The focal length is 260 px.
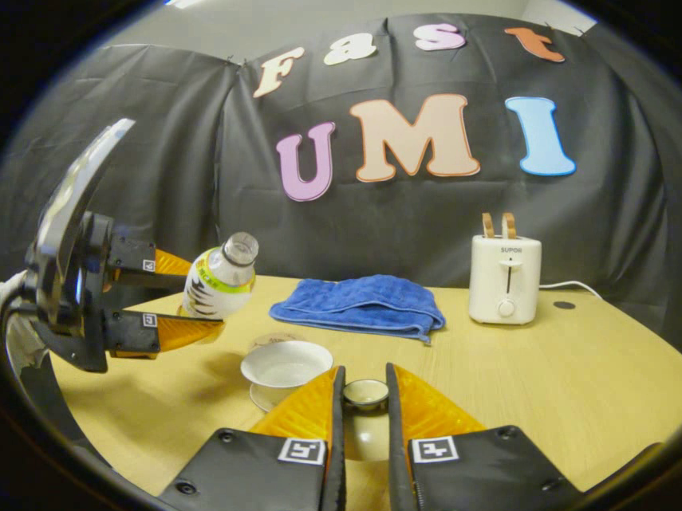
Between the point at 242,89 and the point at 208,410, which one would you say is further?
the point at 242,89

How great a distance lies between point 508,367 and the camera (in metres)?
0.246

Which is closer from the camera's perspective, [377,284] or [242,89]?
[377,284]

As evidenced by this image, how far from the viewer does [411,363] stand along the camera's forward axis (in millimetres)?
303

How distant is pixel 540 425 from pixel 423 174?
72.0cm

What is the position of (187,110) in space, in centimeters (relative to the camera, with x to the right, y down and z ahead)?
(-83.0, -86.2, 94.3)

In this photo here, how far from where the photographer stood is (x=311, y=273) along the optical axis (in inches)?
36.92

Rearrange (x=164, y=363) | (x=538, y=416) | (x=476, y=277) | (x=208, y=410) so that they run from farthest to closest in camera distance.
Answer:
(x=476, y=277) > (x=164, y=363) > (x=208, y=410) > (x=538, y=416)

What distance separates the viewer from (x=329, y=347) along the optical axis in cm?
37.2

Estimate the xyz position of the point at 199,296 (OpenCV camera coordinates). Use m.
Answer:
(-0.139, 0.043, 0.219)

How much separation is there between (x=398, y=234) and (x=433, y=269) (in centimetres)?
15.8

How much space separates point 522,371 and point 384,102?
900 millimetres

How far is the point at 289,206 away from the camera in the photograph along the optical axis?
37.71 inches

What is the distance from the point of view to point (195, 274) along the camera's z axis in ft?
0.717

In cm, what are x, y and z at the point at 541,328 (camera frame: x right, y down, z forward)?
(34.8, 14.3, 32.9)

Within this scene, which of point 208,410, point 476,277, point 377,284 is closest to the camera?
point 208,410

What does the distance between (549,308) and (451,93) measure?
29.30 inches

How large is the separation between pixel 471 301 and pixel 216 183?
1.264m

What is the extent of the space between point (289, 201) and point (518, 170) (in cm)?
79.2

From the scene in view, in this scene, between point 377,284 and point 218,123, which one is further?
point 218,123

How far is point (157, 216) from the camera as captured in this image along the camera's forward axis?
0.904 m

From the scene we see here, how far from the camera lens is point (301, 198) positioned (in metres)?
0.922

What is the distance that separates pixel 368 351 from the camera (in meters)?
0.348
